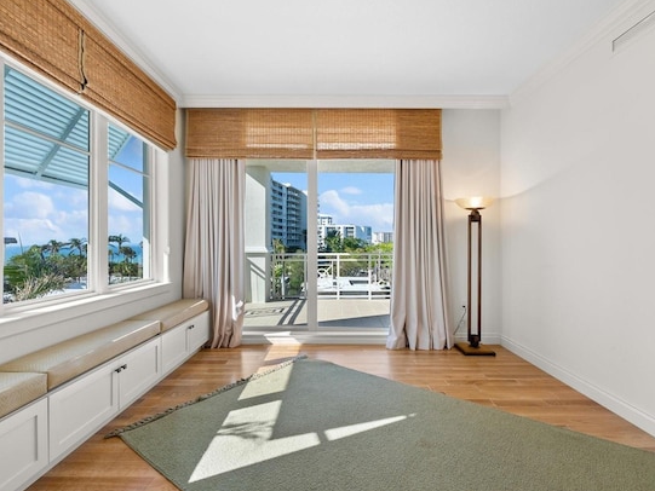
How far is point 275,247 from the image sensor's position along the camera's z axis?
4222mm

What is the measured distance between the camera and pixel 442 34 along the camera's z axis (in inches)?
103

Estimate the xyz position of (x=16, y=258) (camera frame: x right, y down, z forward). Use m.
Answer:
(-1.80, 0.07, 2.17)

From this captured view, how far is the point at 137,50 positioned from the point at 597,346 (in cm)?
423

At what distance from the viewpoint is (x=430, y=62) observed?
301 centimetres

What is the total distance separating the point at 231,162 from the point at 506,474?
12.0ft

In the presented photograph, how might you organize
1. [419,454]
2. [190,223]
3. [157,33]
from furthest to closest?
[190,223]
[157,33]
[419,454]

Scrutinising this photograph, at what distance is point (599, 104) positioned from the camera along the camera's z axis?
96.5 inches

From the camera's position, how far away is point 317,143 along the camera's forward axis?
12.9 ft

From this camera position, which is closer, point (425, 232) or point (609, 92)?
point (609, 92)

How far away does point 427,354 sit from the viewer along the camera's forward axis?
3611mm

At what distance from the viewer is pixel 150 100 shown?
128 inches

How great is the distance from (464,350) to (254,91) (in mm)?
3445

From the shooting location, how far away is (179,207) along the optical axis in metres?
4.00

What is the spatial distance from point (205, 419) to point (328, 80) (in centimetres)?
301

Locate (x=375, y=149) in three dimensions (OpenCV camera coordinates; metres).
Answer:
(0.54, -1.06, 3.87)

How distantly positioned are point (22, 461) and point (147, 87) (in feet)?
9.18

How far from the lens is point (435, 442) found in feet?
6.44

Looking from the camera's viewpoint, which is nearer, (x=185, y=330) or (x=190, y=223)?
(x=185, y=330)

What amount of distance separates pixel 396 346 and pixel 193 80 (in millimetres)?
3409

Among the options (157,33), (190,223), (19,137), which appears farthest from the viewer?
(190,223)

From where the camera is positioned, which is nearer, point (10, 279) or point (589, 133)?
point (10, 279)

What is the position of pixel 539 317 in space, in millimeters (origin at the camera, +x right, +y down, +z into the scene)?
(1978, 671, 3196)
